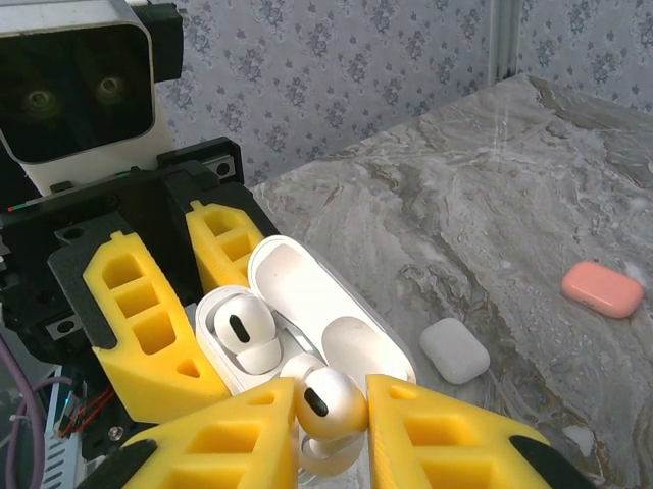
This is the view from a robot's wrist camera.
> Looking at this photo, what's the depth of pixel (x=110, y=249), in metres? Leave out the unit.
0.123
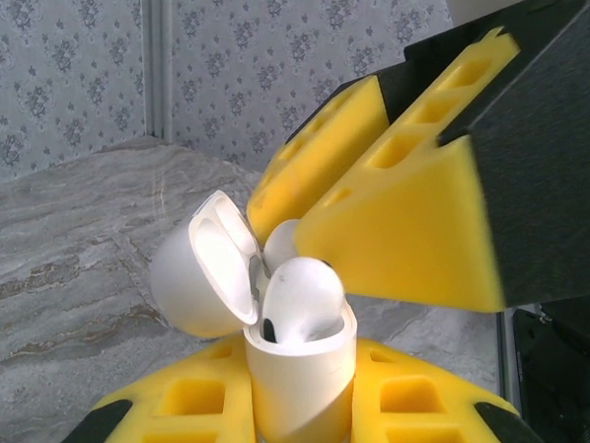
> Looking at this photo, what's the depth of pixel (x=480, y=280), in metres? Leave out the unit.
0.070
